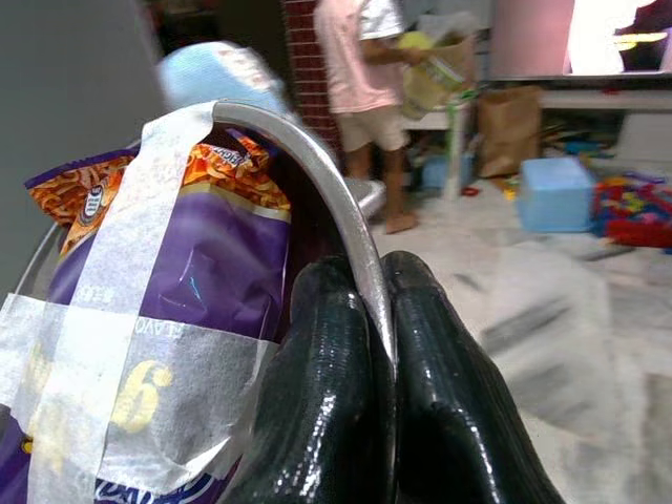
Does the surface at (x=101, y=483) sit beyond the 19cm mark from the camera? No.
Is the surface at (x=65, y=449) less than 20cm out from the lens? Yes.
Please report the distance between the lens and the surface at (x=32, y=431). 11.2cm.
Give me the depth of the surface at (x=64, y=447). 10.0cm.
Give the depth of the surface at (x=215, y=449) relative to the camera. 9.9cm.
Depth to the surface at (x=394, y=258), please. 10.2cm.
